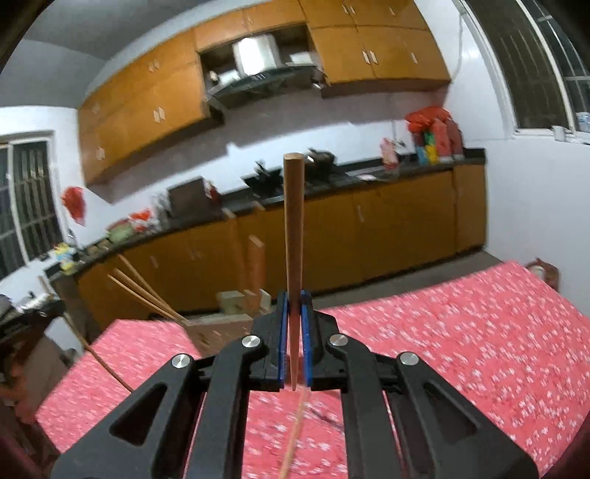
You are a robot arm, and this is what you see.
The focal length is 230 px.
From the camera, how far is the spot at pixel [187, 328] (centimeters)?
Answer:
The spot at pixel [187, 328] sits about 27.6 cm away.
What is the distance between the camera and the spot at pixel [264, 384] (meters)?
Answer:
Looks like 0.065 m.
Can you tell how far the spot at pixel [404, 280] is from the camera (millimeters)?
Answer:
Close to 1515 mm.
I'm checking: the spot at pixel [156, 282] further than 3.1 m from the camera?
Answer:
no
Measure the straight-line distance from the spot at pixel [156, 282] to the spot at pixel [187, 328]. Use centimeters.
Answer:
Around 168.1 cm, point to point.
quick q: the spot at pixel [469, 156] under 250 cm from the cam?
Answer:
yes
